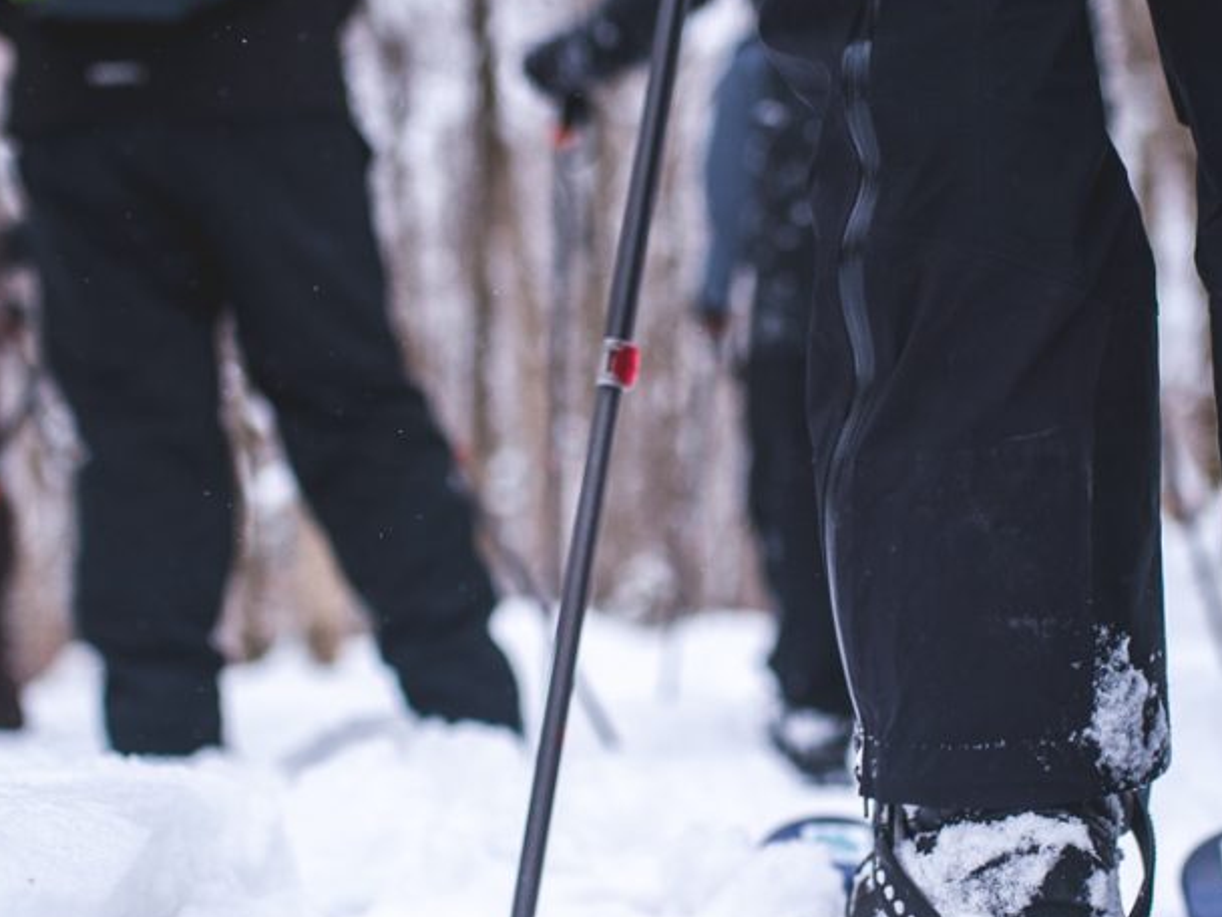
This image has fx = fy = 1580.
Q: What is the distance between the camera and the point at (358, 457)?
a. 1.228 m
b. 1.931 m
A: b. 1.931 m
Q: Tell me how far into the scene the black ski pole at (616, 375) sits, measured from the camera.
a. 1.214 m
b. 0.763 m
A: a. 1.214 m
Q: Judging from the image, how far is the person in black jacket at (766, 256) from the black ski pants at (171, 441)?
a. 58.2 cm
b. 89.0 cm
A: b. 89.0 cm
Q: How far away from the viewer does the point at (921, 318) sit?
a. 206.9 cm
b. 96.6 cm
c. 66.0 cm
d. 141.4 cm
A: b. 96.6 cm
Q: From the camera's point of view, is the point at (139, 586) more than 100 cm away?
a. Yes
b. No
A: a. Yes
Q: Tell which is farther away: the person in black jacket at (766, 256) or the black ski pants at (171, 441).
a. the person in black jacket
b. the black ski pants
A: a. the person in black jacket
